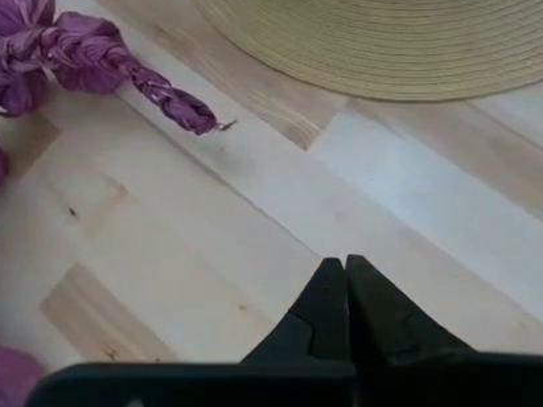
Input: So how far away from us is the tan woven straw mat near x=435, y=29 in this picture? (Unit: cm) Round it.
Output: 26 centimetres.
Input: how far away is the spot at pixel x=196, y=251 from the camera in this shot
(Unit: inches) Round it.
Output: 10 inches.
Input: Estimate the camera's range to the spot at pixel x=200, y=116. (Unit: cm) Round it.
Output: 23 centimetres.
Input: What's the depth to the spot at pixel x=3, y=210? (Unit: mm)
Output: 296 millimetres.
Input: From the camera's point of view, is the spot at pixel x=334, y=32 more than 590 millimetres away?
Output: No.
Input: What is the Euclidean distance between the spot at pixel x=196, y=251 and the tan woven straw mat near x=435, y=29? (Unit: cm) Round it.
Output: 20 centimetres.
